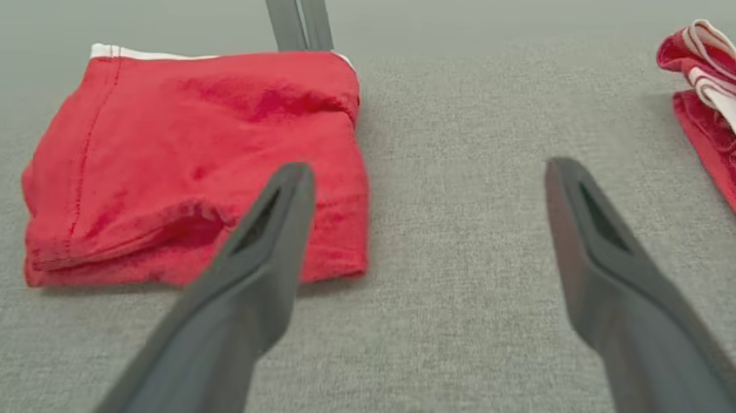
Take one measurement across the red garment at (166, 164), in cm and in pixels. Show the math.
Real size ≈ 15.4 cm
Opposite edges: (28, 166), (361, 162)
Size in the image = √((361 − 28)² + (166 − 162)²) = 333 px
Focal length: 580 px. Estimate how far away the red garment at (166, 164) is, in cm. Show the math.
Distance from the camera = focal length × real size / size in the image = 580 × 15.4 / 333 = 26.8 cm
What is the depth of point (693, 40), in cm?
30.1
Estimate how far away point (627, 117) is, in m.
0.331
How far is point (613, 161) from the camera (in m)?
0.298
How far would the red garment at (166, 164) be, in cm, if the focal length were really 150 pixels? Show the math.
Distance from the camera = focal length × real size / size in the image = 150 × 15.4 / 333 = 6.9 cm
